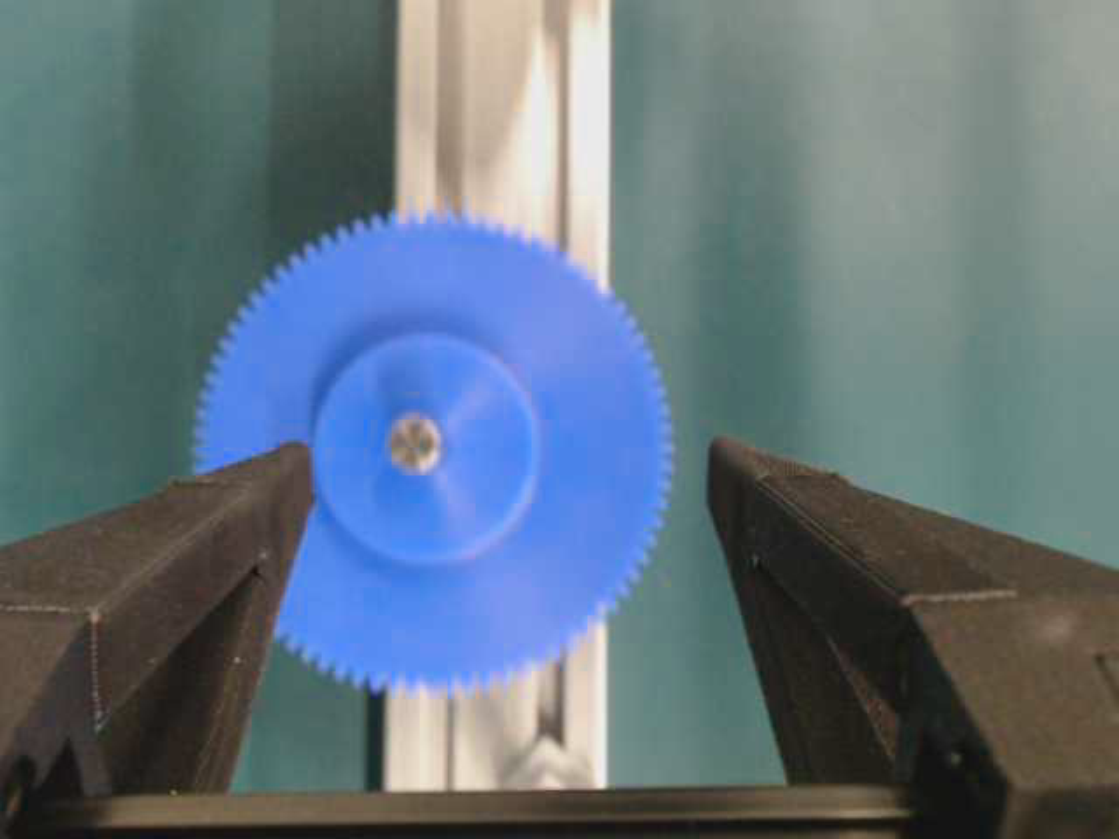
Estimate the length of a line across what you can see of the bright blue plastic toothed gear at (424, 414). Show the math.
Real size ≈ 12.3 cm
Edges: (335, 235), (547, 659)
Apparent size = sqrt((547 - 335)^2 + (659 - 235)^2) = 474 px
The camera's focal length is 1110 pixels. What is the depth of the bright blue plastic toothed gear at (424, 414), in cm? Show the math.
Depth = focal length * real size / apparent size = 1110 * 12.3 / 474 = 28.8 cm
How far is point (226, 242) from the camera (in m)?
0.35
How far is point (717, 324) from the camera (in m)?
0.34
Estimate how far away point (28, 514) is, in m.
0.34
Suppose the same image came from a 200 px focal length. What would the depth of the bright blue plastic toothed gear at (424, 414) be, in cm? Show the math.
Depth = focal length * real size / apparent size = 200 * 12.3 / 474 = 5.2 cm
